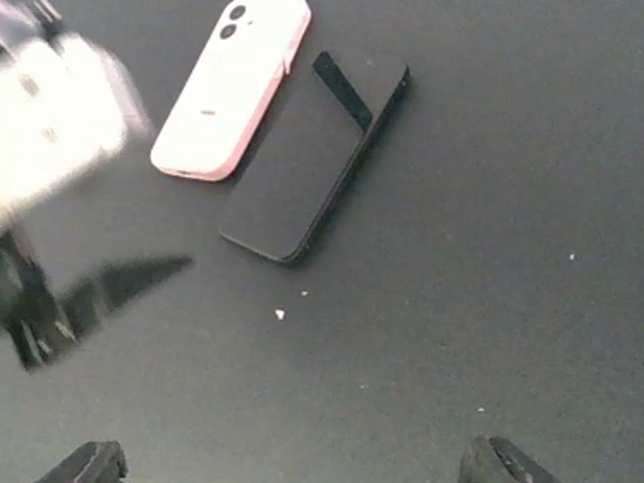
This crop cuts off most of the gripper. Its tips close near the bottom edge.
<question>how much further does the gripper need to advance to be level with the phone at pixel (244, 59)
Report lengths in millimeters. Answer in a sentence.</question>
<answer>Counting only the direction the gripper points, the phone at pixel (244, 59) is ahead of the jaw tips by 415 mm.</answer>
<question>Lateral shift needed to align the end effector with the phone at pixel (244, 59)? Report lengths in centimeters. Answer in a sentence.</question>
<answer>The lateral offset of the phone at pixel (244, 59) from the gripper fingertips is 3.2 cm left.</answer>
